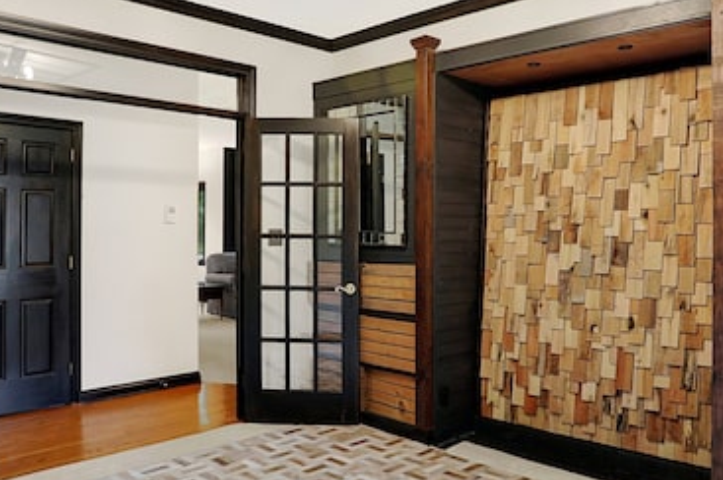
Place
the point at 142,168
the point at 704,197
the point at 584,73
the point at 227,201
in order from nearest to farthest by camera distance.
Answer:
the point at 704,197 → the point at 584,73 → the point at 142,168 → the point at 227,201

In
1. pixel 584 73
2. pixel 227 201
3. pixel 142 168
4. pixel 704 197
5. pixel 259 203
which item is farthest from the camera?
pixel 227 201

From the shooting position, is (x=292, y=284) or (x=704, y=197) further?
(x=292, y=284)

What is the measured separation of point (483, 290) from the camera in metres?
4.26

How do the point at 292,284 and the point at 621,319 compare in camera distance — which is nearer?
the point at 621,319

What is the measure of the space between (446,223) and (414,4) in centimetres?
136

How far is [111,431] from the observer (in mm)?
4439

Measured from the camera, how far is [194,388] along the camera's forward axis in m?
5.58

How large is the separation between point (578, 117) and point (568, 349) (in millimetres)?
1358

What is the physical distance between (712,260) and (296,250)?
2602mm

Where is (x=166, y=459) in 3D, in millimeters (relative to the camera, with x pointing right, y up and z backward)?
(-1095, -1252, -3891)

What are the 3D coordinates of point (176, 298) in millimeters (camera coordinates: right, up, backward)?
(-1511, -485, -5663)

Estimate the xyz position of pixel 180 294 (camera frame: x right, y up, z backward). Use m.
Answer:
(-1.48, -0.45, -5.68)

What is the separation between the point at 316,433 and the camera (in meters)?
4.28

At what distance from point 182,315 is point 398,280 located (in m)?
2.26

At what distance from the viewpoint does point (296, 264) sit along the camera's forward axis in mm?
4554

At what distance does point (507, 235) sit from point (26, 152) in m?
3.43

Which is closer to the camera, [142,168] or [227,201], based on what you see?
[142,168]

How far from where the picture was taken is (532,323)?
3941 millimetres

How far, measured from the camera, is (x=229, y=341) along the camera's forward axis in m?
7.72

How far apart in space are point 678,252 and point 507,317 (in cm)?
116

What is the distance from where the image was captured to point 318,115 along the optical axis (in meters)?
4.94

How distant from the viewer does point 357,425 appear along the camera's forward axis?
443 centimetres
